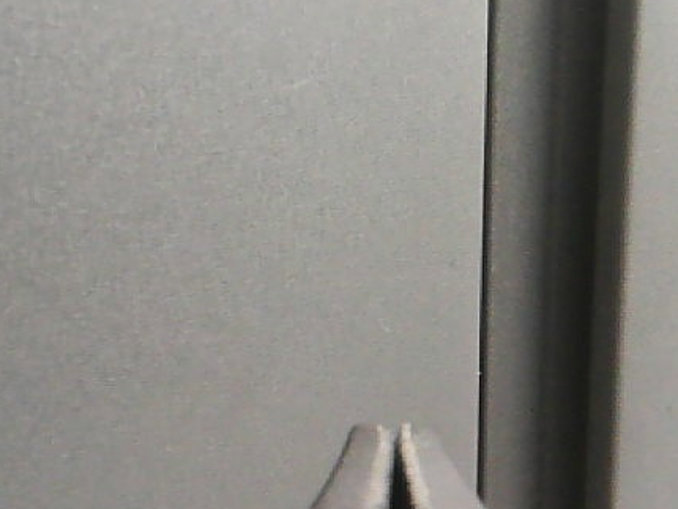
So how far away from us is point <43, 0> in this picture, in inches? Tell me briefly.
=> Point <43, 0> appears at a camera distance of 6 in.
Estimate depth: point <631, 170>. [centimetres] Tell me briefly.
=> From the lens, point <631, 170> is about 23 cm away.
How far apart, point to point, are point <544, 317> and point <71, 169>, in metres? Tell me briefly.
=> Point <544, 317> and point <71, 169> sit about 0.15 m from each other.
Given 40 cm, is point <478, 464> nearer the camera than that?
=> yes
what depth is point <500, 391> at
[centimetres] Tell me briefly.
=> Point <500, 391> lies at roughly 24 cm from the camera.
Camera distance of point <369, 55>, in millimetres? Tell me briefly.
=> The depth of point <369, 55> is 199 mm.
